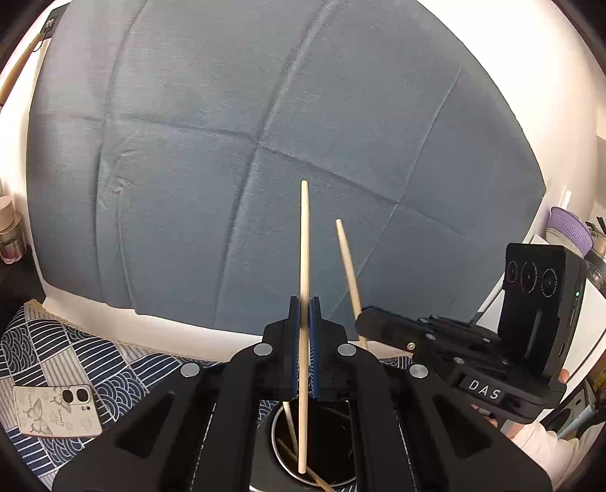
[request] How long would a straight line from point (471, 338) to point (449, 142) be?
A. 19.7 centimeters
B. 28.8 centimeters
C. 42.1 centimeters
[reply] B
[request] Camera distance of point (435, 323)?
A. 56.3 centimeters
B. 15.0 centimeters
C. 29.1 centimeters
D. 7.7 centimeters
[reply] B
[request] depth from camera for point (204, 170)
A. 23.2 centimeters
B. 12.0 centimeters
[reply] A
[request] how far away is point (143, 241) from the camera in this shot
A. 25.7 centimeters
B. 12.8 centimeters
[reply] A
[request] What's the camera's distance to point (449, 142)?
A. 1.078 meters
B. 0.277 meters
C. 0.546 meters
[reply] B
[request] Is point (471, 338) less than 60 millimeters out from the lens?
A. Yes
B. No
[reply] B
